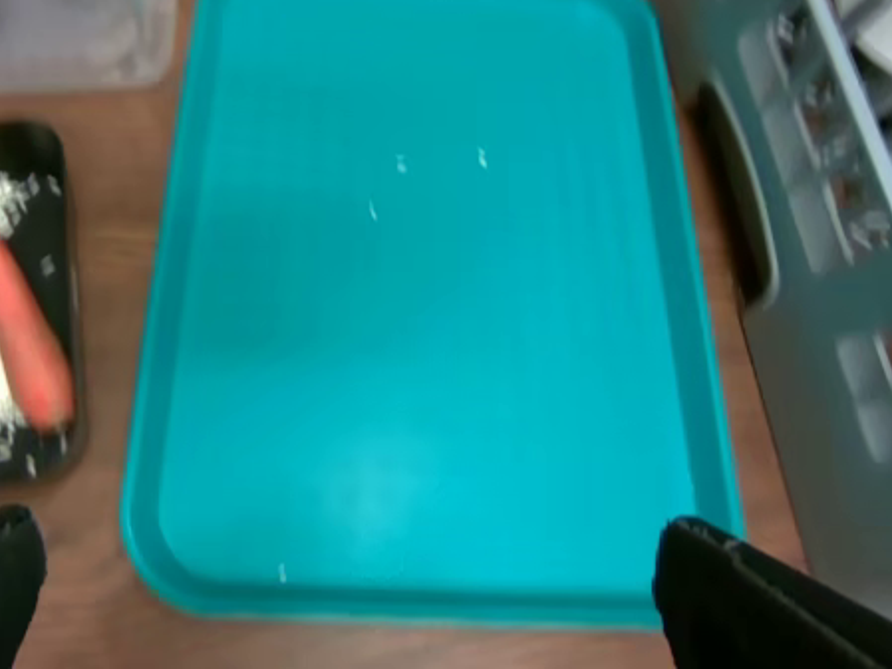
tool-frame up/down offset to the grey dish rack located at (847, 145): up 0.8cm
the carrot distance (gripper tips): 25.3cm
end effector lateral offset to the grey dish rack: right 24.5cm
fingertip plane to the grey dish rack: 25.0cm
